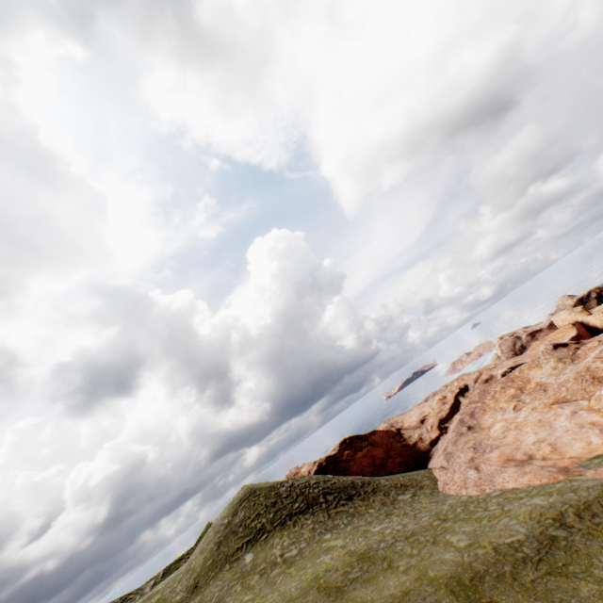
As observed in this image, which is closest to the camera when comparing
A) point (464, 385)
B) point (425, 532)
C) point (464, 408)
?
point (425, 532)

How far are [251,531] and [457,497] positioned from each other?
19257mm

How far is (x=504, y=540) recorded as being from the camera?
559 inches

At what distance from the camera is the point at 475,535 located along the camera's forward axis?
15.9 m

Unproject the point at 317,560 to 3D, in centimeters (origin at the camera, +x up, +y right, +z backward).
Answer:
(-1822, 116, -2123)

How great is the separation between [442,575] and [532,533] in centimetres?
479

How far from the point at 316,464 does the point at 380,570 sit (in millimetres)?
31441

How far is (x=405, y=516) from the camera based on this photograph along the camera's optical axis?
954 inches

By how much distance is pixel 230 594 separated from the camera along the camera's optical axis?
22.5m

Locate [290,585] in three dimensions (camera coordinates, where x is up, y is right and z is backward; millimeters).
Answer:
(-17622, -672, -18703)

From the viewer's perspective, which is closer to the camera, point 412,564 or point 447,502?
point 412,564

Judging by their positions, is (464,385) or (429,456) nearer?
(429,456)

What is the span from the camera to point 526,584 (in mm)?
11414

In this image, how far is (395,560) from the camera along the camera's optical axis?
16.7 m

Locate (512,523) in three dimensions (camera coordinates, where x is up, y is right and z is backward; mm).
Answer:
(-11252, 10678, -15289)

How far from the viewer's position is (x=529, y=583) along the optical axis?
11.4 meters

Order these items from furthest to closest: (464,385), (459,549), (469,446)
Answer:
(464,385) > (469,446) > (459,549)

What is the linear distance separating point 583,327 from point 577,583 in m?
71.5

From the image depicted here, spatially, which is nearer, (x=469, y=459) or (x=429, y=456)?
(x=469, y=459)

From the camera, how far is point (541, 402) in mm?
34094

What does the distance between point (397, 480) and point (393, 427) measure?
33.1m

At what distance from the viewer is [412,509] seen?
1009 inches

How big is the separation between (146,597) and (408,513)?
86.7ft
